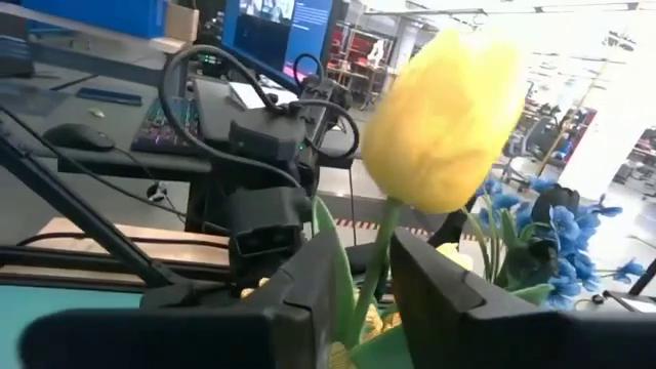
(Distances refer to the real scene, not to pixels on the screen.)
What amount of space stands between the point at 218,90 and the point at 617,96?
14.114 feet

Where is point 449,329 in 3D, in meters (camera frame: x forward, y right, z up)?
(0.063, 0.022, -0.027)

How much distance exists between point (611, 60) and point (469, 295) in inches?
188.75

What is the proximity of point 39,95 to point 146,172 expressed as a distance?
241.8 cm

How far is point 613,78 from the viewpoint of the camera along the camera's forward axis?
3.562 metres

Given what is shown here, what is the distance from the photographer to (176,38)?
206.1 cm

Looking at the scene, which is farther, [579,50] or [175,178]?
[579,50]

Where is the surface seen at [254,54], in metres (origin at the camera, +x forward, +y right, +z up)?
(1.087, -0.259, 0.433)

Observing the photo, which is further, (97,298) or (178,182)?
(178,182)

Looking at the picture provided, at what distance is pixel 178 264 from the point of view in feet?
1.679

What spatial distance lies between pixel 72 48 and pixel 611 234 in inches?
201.69

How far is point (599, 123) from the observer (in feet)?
12.045

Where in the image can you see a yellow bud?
[446, 122]

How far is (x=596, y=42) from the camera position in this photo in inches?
141.92

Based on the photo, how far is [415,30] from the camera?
3.933 m

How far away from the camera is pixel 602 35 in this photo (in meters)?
3.571

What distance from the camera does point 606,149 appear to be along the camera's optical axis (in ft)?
11.957
